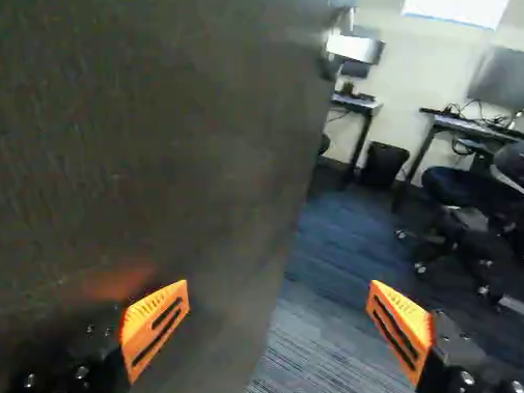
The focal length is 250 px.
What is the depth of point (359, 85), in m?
2.41
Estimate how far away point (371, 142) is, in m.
2.51
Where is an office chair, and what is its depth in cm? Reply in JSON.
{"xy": [494, 191], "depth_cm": 134.3}
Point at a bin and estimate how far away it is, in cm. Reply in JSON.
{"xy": [382, 165], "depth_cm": 240.9}
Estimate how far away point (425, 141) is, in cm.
218.1
